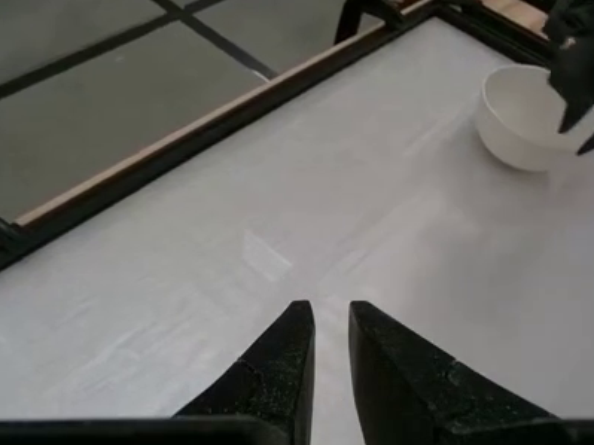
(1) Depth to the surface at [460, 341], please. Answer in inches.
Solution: The surface at [460, 341] sits about 18.2 inches away.
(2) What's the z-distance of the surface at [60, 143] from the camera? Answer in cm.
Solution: Roughly 173.9 centimetres.
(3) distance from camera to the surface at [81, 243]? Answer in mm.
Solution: That's 460 millimetres.
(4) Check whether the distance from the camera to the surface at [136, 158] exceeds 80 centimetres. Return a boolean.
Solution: false
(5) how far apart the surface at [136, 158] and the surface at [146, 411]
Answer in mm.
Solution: I'd say 271 millimetres.
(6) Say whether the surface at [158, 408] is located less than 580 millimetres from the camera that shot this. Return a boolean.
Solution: true
